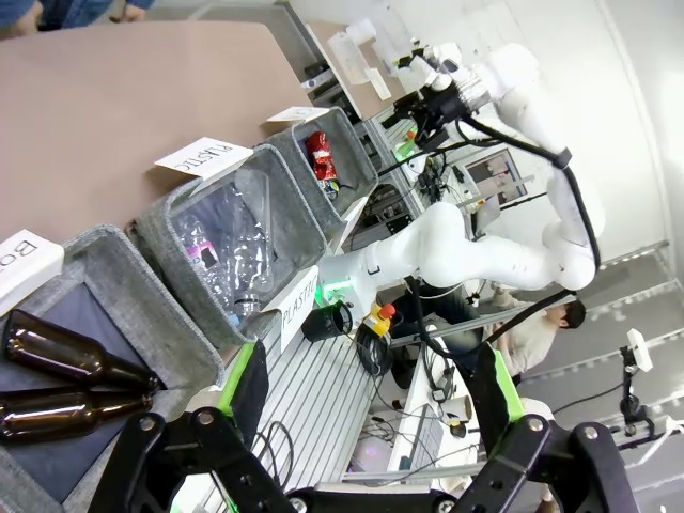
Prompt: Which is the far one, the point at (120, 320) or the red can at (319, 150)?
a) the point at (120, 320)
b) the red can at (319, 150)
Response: b

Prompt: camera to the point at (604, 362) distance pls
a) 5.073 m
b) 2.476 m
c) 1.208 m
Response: b

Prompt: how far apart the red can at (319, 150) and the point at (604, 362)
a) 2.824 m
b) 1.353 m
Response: a

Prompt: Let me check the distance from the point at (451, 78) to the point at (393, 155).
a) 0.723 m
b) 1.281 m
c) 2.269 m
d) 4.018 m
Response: b

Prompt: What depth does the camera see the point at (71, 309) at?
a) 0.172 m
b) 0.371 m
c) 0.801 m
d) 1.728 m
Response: b

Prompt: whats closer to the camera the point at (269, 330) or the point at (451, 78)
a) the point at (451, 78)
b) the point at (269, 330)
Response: b

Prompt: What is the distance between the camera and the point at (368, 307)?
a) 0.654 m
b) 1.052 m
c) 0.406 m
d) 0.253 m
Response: b

